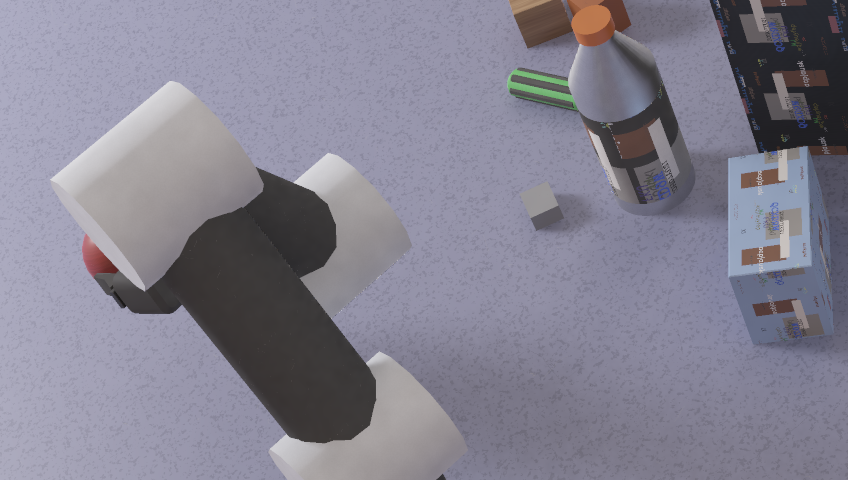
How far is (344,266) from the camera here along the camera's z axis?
1365mm

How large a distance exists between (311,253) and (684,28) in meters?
0.518

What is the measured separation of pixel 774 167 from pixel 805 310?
0.358ft

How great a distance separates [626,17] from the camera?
5.695 feet

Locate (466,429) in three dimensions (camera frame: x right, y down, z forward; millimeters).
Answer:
(32, 144, 1524)

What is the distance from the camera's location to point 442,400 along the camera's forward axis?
5.084 feet

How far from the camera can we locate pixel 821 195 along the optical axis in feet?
4.961

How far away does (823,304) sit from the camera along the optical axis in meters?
1.439

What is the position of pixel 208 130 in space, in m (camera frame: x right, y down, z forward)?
(-0.130, -0.066, 1.212)

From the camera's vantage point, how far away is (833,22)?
57.32 inches

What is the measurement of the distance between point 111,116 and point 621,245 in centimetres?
56.4

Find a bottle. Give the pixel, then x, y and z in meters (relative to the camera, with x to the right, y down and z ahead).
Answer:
(628, 117), at (0.154, -0.092, 1.514)

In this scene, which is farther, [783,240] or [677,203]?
[677,203]

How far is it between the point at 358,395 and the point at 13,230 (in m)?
0.665

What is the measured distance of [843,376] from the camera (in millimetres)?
1440

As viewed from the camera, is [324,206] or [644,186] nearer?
[324,206]

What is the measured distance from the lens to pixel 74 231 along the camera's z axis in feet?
5.963

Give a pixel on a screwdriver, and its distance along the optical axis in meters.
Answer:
(541, 88), 1.699 meters

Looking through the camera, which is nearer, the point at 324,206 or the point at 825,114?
the point at 324,206
